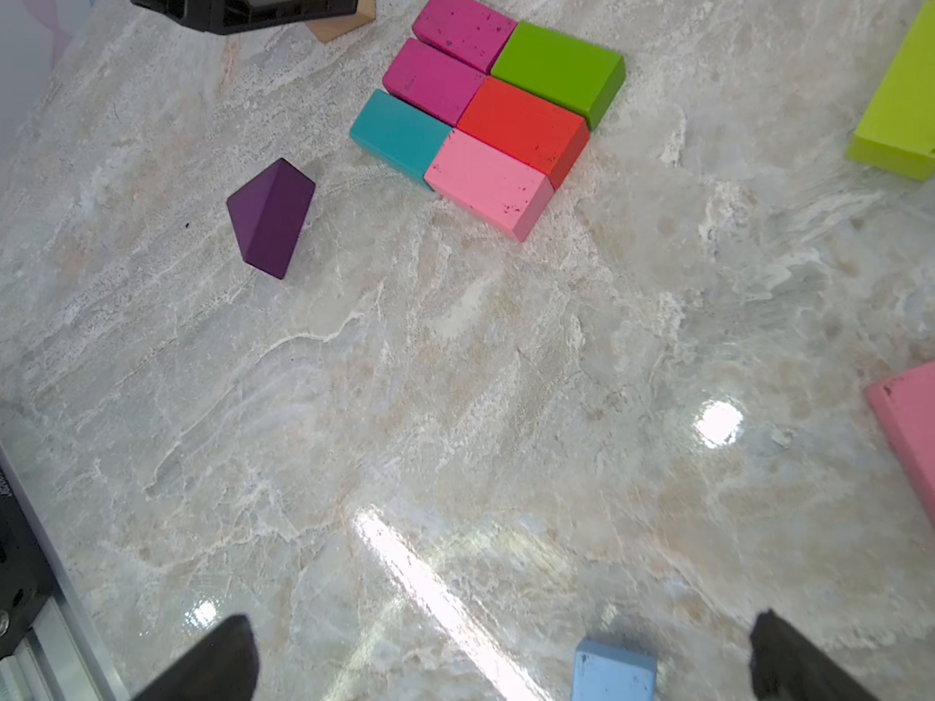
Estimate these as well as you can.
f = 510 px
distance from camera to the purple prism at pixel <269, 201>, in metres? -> 0.275 metres.
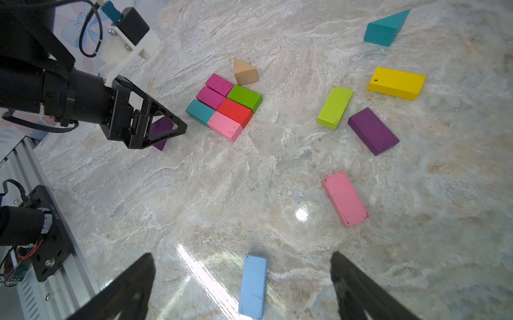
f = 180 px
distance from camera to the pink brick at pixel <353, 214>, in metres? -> 0.216 metres.
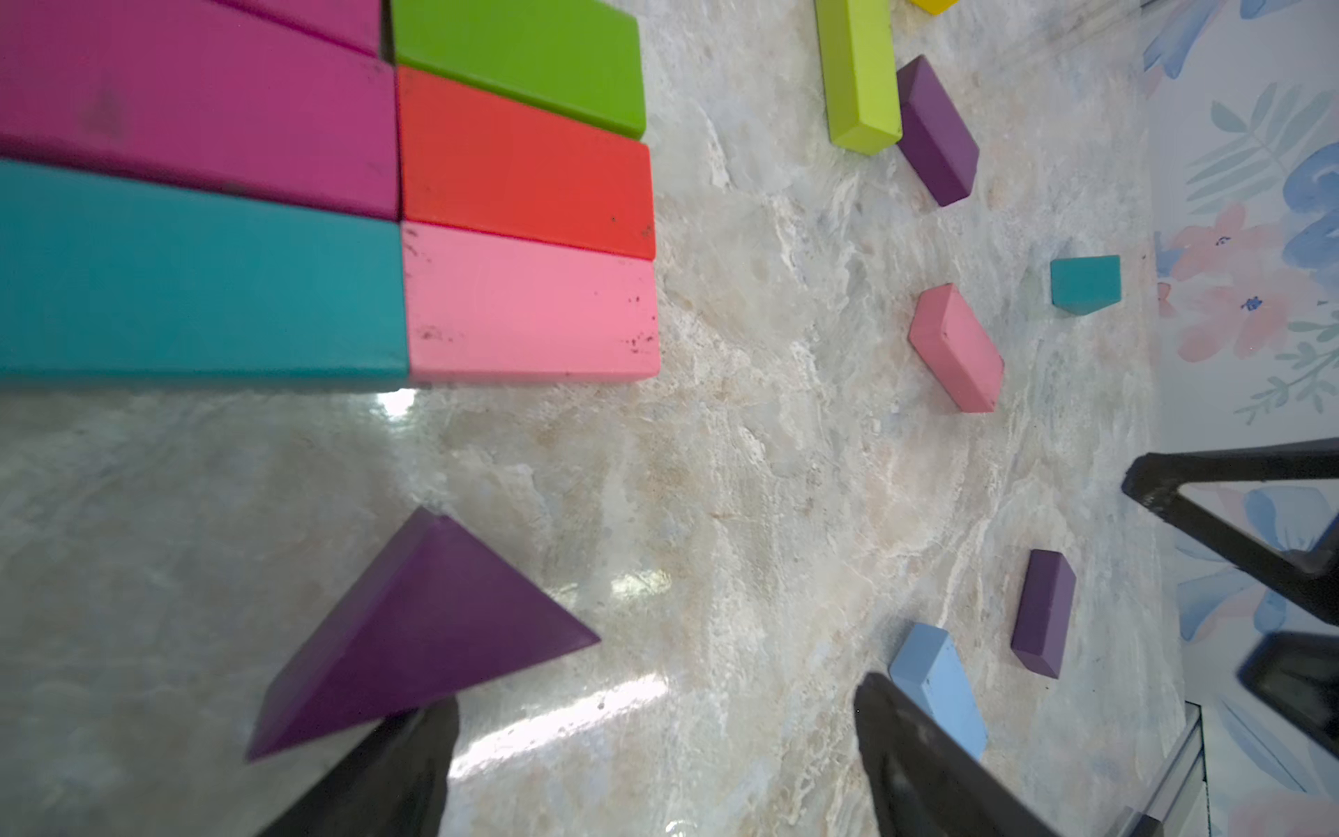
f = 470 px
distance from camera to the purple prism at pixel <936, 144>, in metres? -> 0.215 metres.
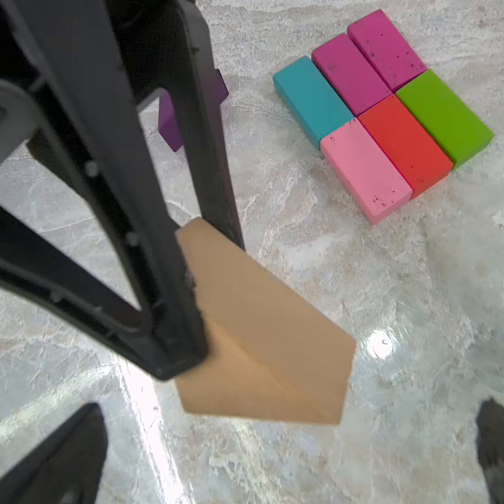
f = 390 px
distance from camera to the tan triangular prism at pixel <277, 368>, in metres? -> 0.088 metres.
